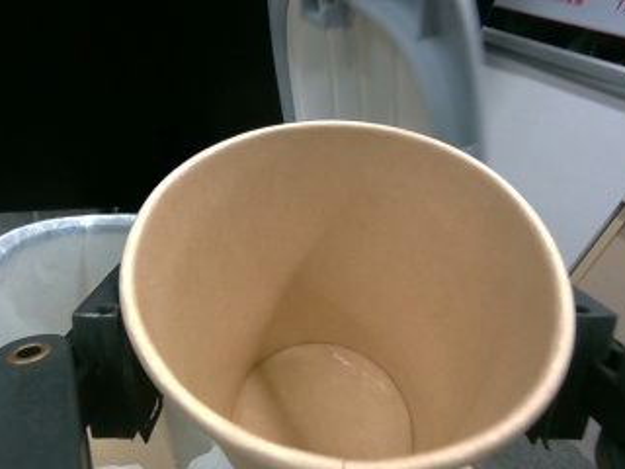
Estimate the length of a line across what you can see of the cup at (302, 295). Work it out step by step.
Physical span ≈ 7.1 cm
Edge pixels: (122, 295), (571, 295)
Span in pixels = 571 - 122 = 449 px
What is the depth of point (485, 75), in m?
1.486
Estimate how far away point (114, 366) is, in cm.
7.2
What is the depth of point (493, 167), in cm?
150.3
